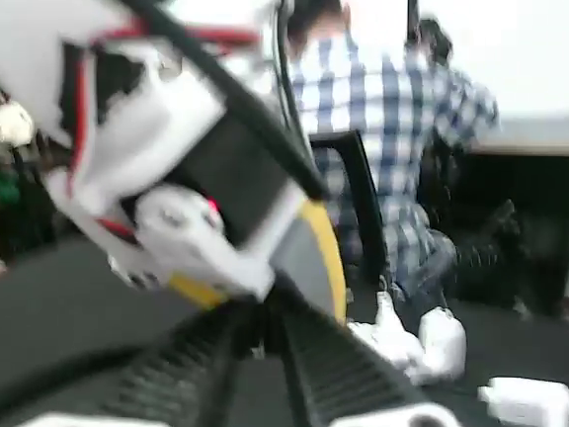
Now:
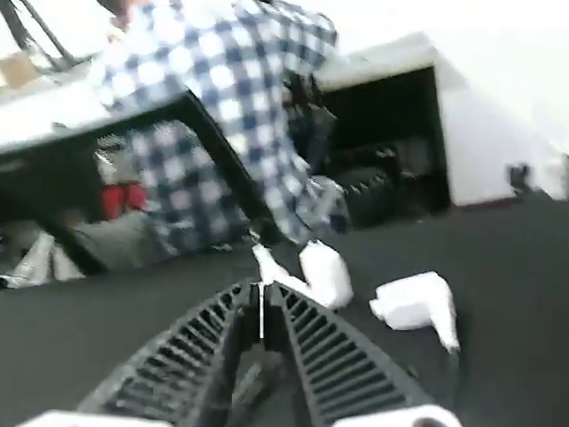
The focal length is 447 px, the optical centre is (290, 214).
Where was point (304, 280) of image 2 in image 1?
[420, 341]
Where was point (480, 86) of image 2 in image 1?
out of view
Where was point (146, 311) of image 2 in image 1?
hidden
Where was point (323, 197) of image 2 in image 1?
[437, 254]
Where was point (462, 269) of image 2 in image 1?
out of view
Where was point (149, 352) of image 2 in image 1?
on the gripper
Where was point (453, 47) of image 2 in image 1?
out of view
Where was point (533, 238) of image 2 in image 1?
out of view
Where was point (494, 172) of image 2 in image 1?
out of view
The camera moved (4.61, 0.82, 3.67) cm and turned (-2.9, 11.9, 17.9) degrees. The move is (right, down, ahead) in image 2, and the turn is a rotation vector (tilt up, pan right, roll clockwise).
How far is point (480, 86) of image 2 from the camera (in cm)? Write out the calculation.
Same point in image 1: out of view, so can't triangulate
Depth by eye ≈ 117.2 cm
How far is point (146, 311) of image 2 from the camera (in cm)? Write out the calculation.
Same point in image 1: hidden, so can't triangulate
Depth by eye ≈ 47.1 cm
